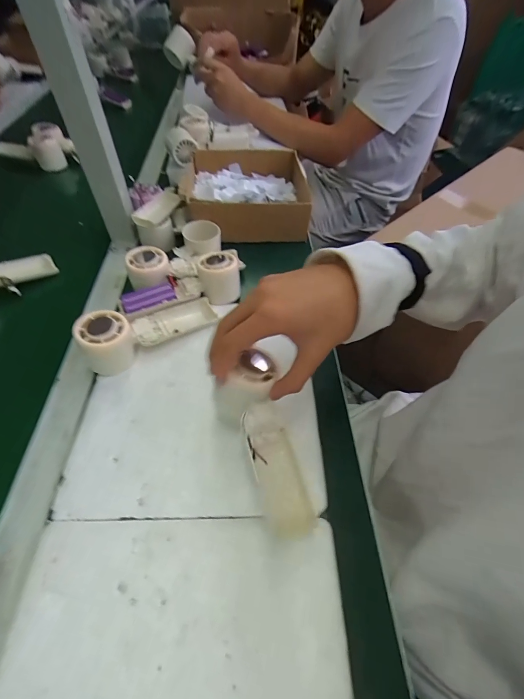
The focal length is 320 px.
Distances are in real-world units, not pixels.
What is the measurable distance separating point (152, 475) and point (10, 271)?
0.386 m

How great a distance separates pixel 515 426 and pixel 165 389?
0.320 meters

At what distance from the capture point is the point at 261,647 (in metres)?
0.239

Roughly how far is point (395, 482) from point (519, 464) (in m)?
0.143

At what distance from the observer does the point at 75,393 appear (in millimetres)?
368

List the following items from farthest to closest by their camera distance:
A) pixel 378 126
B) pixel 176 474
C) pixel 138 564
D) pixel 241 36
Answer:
pixel 241 36 > pixel 378 126 > pixel 176 474 > pixel 138 564

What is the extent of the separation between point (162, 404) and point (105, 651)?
0.652ft

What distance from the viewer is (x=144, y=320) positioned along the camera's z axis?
0.402 metres

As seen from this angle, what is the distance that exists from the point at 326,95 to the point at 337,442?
1.449m

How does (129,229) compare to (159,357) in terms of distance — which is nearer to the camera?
(159,357)

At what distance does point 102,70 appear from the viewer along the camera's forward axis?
1030mm

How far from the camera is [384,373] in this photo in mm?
716

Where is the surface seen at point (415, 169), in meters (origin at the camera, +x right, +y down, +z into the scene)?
(0.413, -0.482, 0.868)

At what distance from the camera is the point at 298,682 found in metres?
0.228

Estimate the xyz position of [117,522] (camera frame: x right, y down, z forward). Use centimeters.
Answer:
(-12.8, 15.3, 28.6)

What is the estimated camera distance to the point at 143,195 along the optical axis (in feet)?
1.774

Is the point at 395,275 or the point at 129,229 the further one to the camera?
the point at 129,229

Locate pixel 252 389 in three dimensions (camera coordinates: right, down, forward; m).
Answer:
(-0.009, 0.036, 0.291)

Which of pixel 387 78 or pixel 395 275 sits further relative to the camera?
pixel 387 78

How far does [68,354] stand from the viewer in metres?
0.394

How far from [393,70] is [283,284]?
669 mm

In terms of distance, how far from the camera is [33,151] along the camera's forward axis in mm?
672

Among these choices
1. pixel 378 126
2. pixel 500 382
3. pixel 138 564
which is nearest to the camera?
pixel 500 382
